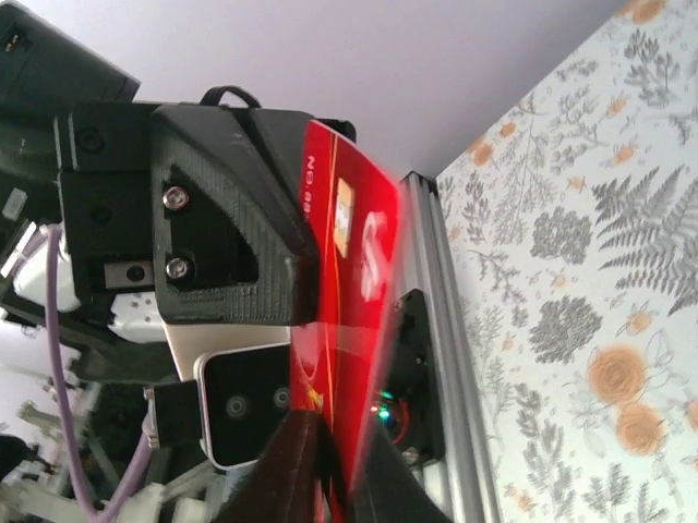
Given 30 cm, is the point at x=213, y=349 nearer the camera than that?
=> Yes
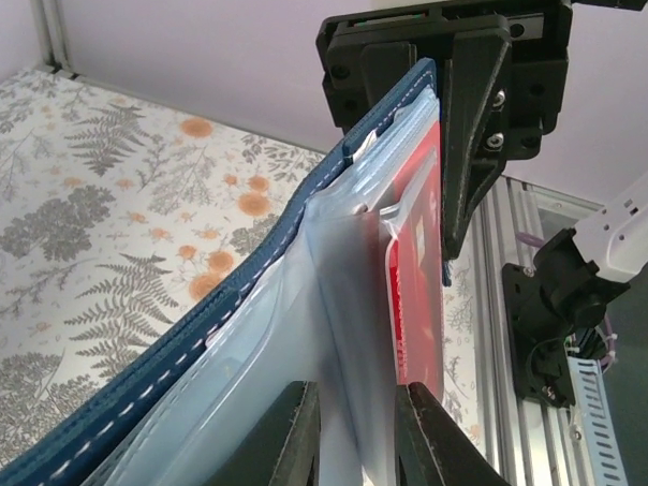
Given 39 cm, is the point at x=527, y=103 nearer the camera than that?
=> Yes
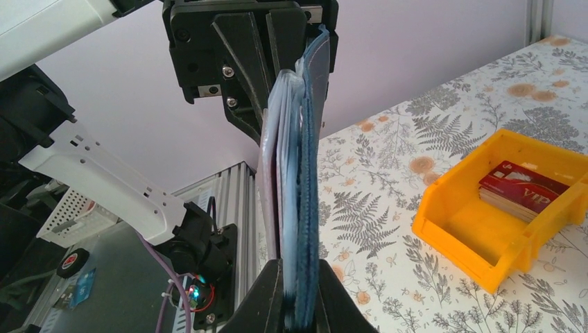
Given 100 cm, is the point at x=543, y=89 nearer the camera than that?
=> Yes
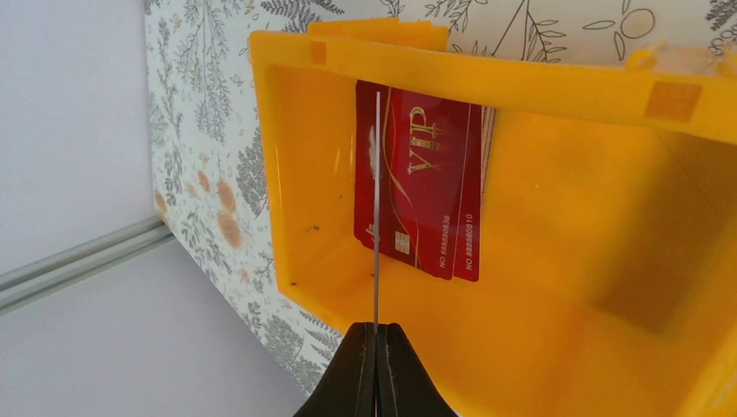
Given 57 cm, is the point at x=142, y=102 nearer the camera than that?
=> Yes
